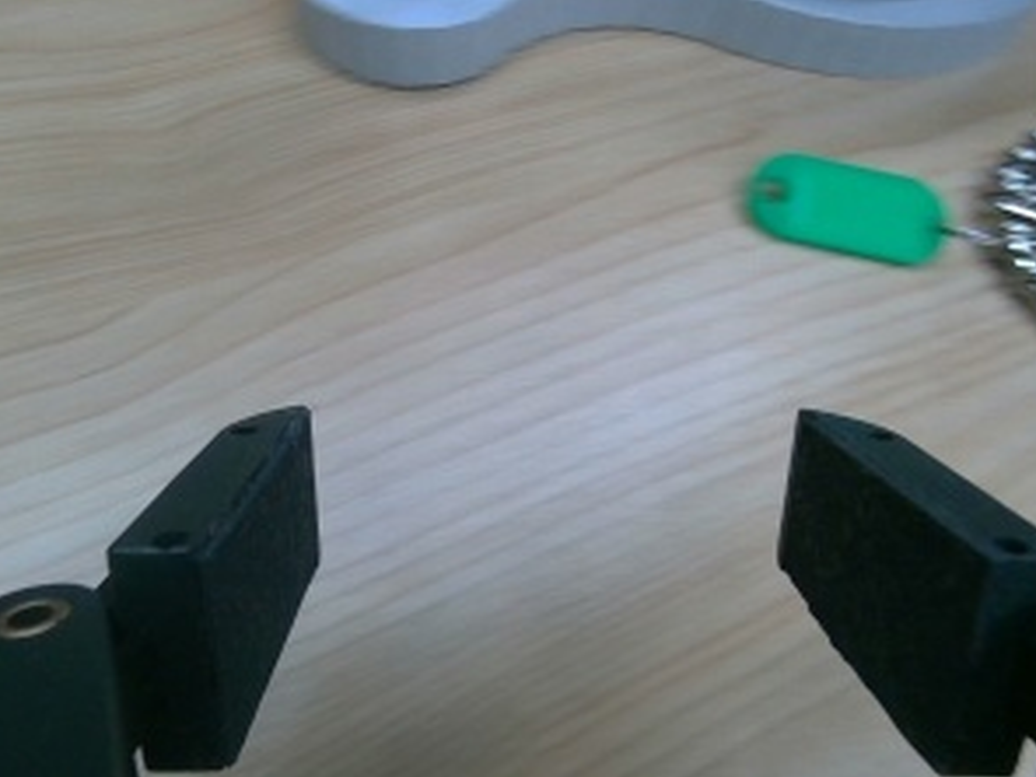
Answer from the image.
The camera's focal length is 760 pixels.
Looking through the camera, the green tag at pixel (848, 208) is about 18 cm away.
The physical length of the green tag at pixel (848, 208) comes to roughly 5 cm.
